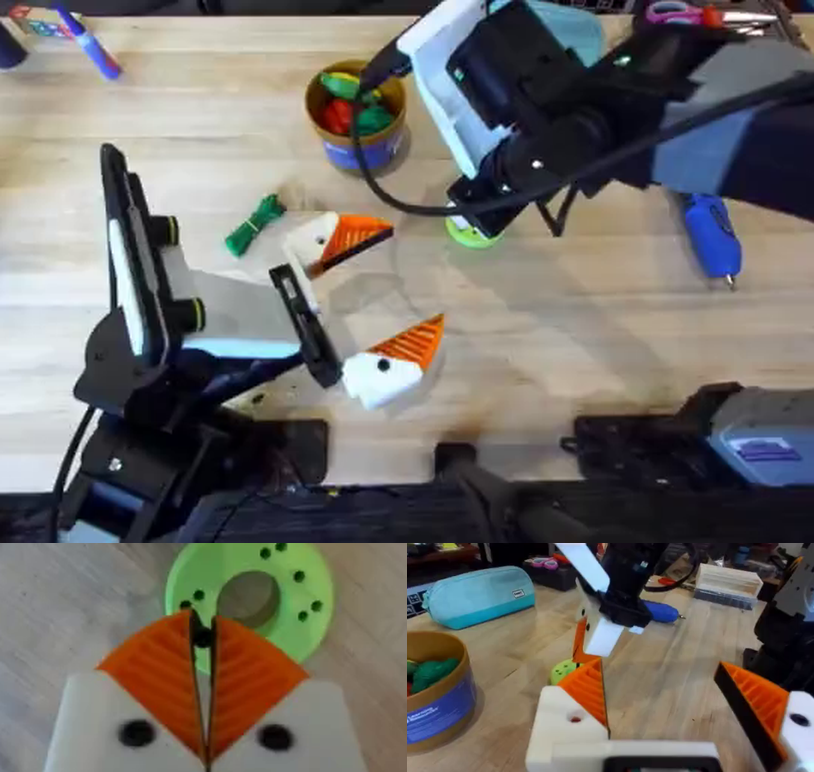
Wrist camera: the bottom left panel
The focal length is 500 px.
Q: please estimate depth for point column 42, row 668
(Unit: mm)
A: 278 mm
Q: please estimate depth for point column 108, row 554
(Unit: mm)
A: 259 mm
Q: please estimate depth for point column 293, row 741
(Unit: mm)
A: 145 mm
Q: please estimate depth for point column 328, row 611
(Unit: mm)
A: 266 mm
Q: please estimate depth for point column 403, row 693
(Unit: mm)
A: 310 mm
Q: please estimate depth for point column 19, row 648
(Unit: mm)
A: 272 mm
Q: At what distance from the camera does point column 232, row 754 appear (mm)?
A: 137 mm
